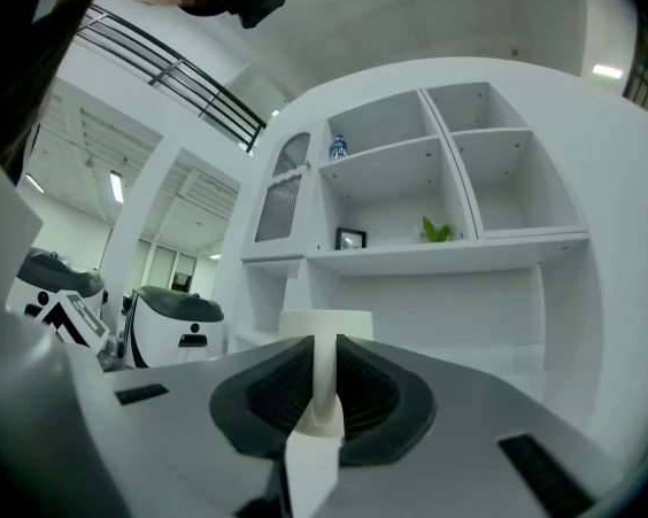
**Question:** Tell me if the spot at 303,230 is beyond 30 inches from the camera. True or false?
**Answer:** false

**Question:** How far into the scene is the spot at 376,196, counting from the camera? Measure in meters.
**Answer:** Depth: 0.653 meters.

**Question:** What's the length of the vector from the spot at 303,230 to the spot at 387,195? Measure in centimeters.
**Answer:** I'd say 38.3 centimeters.

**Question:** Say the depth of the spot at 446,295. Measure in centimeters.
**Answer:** Looks like 48.0 centimeters.

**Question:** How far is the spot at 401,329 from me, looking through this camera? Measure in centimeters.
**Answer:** Maybe 53.0 centimeters.

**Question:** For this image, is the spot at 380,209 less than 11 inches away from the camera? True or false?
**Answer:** false

